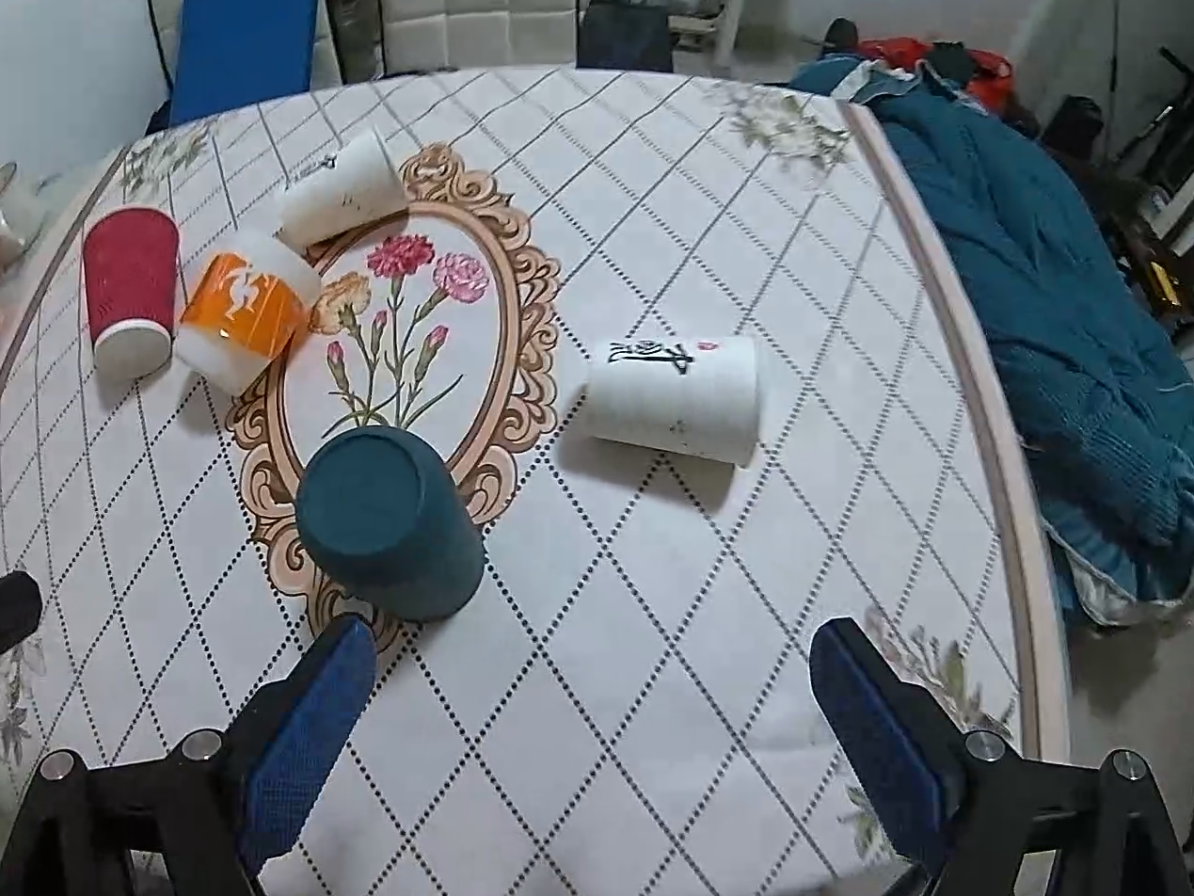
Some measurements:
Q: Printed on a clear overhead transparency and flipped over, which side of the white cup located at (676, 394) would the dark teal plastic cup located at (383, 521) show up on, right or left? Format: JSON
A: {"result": "right"}
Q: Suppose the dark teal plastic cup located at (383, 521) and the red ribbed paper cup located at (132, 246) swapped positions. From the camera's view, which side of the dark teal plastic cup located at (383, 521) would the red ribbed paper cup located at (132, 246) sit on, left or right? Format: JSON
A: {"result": "right"}
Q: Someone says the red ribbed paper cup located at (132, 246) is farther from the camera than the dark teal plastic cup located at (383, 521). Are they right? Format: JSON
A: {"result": "yes"}
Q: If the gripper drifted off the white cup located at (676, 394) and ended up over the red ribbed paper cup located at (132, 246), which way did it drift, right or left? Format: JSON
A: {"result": "left"}
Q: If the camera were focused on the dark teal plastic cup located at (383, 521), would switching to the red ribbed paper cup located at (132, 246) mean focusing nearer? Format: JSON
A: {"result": "no"}
